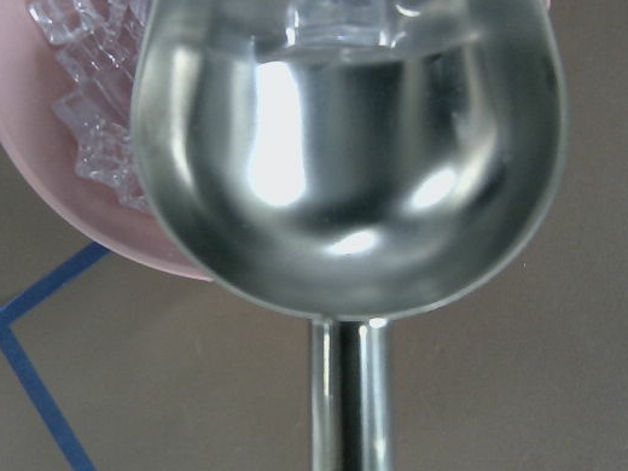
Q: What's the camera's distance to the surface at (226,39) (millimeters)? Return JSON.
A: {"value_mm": 143}
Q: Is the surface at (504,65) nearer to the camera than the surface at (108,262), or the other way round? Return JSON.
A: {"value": "surface at (504,65)"}
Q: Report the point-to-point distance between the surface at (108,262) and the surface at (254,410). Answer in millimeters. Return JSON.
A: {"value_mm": 104}
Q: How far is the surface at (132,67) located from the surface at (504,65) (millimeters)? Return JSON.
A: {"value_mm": 152}
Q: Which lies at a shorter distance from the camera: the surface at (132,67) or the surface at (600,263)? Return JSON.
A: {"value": "surface at (132,67)"}
